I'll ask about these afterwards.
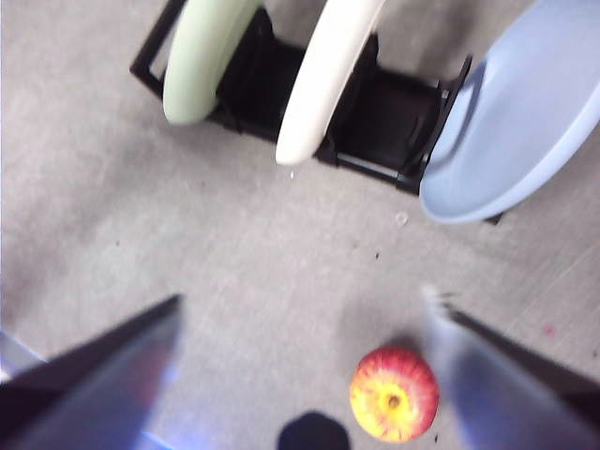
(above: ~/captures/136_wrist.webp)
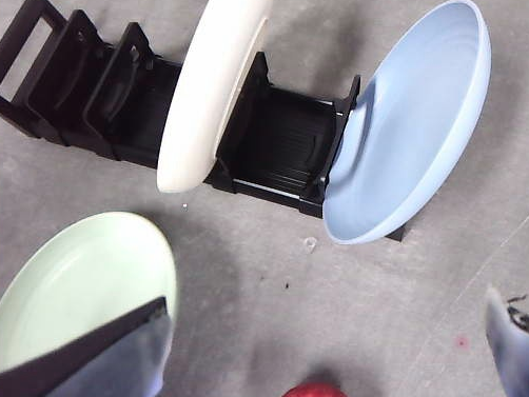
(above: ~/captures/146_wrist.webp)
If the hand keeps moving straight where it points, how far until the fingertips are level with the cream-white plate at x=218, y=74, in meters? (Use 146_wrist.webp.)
Roughly 0.196 m.
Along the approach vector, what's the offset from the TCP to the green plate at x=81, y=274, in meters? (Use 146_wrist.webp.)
Roughly 0.275 m.
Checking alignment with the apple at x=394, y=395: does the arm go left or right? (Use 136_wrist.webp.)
Right.
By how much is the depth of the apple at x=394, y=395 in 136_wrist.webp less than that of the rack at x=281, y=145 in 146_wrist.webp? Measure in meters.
0.402 m.
